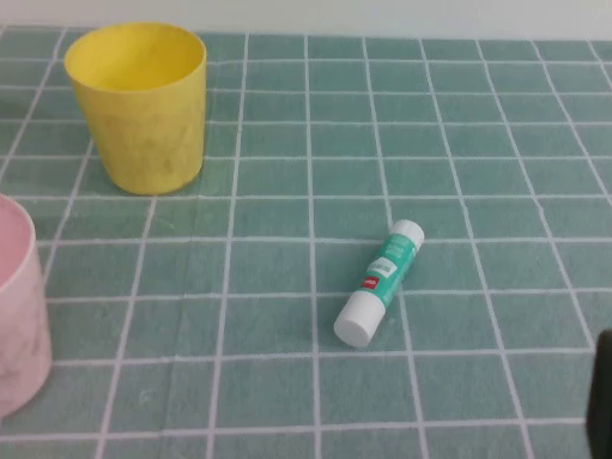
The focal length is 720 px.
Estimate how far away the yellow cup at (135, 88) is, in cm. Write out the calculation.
Physical size ≈ 10.9 cm
Edges: (135, 23), (135, 193)
Apparent size = 193 - 23 = 170 px
Distance = focal length * physical size / apparent size = 720 * 10.9 / 170 = 46.2 cm
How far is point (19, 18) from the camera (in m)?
0.624
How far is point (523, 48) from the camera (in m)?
0.641
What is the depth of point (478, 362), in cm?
38.8
